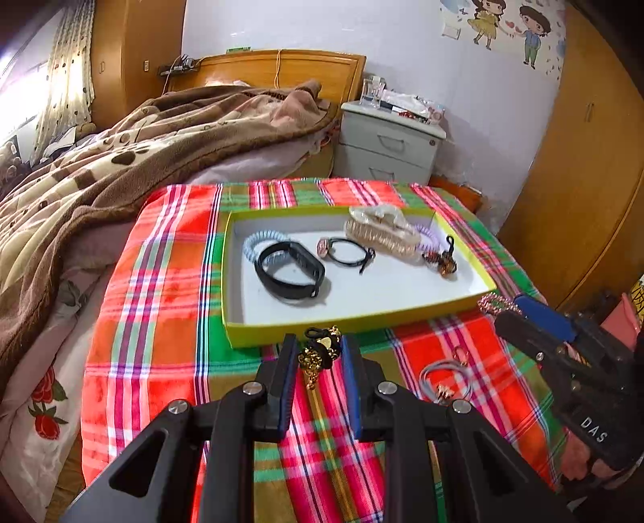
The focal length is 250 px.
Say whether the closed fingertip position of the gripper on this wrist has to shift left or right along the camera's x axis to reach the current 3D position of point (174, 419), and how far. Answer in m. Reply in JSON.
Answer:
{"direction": "left", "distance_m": 0.044}

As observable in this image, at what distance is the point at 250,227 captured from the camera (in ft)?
0.90

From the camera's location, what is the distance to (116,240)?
12.70 inches

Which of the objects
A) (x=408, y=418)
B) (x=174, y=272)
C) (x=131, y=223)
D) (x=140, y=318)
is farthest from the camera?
(x=131, y=223)

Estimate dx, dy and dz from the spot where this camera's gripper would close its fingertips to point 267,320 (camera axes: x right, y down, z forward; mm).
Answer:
(-43, 2, 76)

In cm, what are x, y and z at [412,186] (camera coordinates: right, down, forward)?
(18.7, -18.0, 44.4)

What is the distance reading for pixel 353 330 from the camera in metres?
0.20

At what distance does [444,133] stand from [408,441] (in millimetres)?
972

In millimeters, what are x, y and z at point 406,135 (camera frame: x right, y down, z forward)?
(323, -519, 763)

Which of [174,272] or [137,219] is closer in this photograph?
[174,272]

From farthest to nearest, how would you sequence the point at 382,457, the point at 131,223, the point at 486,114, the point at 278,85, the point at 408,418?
the point at 278,85
the point at 486,114
the point at 131,223
the point at 382,457
the point at 408,418

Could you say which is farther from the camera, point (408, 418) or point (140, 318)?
point (140, 318)

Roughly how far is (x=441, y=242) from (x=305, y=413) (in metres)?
0.28

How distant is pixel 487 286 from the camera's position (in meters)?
0.24

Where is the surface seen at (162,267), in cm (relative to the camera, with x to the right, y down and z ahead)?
(-16.7, -0.9, 22.8)

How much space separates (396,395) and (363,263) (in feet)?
0.66

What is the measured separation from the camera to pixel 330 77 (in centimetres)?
97.3

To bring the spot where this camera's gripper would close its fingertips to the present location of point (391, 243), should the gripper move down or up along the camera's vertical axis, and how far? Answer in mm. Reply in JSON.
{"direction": "up", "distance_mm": 72}

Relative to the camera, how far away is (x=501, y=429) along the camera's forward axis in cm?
14.8

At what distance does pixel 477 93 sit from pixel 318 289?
1.42 meters

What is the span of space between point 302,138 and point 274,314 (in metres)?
0.64

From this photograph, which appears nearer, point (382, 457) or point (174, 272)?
point (382, 457)

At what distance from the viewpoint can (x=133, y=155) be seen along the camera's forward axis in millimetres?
512

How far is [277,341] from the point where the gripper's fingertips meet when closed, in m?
0.07

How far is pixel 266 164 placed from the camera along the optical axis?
1.855ft

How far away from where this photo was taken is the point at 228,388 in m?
0.16

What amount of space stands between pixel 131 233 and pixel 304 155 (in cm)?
63.6
